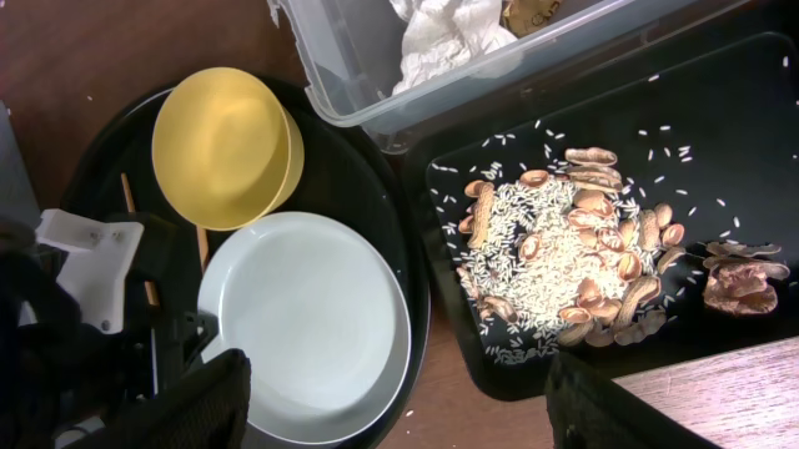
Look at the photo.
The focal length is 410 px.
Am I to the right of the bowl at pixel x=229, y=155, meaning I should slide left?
Yes
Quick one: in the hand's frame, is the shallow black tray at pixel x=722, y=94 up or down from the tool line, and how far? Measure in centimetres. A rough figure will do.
4 centimetres up
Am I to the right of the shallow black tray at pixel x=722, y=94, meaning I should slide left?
No
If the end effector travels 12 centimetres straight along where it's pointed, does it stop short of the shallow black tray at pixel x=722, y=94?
Yes
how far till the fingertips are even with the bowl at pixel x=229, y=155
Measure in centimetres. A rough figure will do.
26 centimetres
